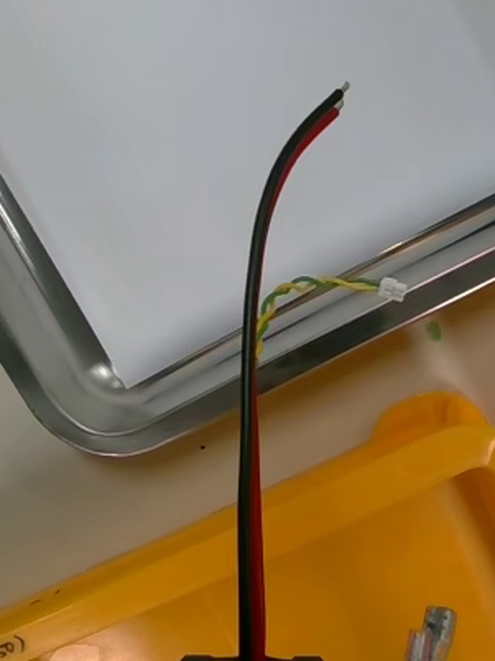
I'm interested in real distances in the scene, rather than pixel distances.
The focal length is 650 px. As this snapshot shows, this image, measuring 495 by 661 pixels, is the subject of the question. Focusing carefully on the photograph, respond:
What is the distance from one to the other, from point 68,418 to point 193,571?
3.03 inches

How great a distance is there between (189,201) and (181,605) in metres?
0.18

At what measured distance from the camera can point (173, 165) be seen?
26.2 cm

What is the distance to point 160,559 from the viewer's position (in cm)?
22.4

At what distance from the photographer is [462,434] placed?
206 mm

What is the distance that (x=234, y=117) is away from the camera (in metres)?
0.26

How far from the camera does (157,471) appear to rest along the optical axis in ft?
0.96

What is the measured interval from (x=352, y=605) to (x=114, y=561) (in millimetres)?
113

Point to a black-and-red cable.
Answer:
(250, 332)

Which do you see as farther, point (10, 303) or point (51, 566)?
point (51, 566)

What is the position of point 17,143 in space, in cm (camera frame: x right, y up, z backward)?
(-9.3, 7.5, -26.7)

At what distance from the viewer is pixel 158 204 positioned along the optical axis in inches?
10.45

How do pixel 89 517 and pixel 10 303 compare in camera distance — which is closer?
pixel 10 303

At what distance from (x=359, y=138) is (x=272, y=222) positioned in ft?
0.15

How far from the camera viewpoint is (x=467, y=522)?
0.917 feet

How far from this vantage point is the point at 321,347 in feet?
0.80

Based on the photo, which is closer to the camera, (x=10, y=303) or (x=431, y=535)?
(x=10, y=303)

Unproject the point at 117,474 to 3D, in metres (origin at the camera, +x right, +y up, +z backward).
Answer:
(-0.059, -0.066, -0.294)
